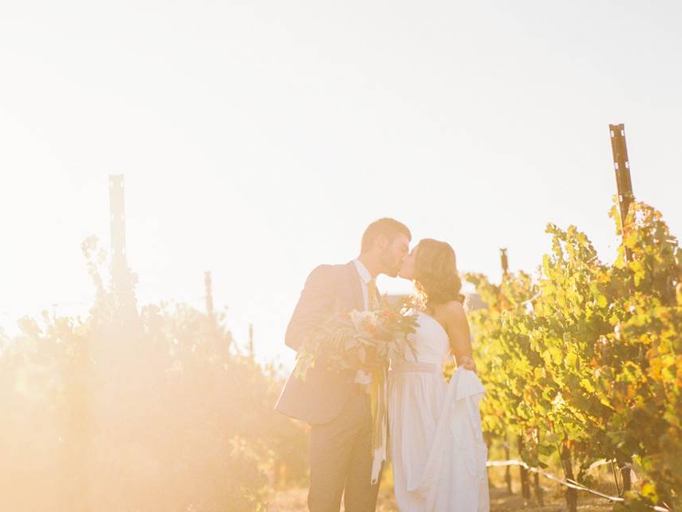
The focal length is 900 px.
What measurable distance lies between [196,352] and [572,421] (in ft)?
18.5

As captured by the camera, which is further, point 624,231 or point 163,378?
point 163,378

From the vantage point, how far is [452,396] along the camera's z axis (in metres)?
6.48

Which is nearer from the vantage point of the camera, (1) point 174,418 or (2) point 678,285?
(2) point 678,285

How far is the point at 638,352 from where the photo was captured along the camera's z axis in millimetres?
7412

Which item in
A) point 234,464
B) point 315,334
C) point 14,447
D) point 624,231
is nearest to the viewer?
point 315,334

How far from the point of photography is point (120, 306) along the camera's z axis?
35.4 feet

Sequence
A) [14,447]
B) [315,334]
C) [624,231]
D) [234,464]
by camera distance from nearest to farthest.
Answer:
[315,334] < [624,231] < [14,447] < [234,464]

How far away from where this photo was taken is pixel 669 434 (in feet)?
20.0

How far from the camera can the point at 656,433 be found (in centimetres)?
647

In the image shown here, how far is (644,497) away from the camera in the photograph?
254 inches

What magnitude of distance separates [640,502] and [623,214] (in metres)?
2.52

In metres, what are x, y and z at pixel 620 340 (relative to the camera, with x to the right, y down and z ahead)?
(2.27, 0.69, 7.36)

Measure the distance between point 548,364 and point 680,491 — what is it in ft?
9.50

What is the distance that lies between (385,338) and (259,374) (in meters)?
15.5

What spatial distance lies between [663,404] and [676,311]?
83cm

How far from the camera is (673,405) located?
6017mm

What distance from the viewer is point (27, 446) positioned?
31.0 feet

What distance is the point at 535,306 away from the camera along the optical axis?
37.4 ft

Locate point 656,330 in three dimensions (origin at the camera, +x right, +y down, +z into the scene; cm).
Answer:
(213, 51, 611)

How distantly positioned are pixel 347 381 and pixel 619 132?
3.87 meters

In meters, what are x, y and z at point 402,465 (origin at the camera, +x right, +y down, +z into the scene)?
(0.45, 1.53, 6.60)

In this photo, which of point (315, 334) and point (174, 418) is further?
point (174, 418)
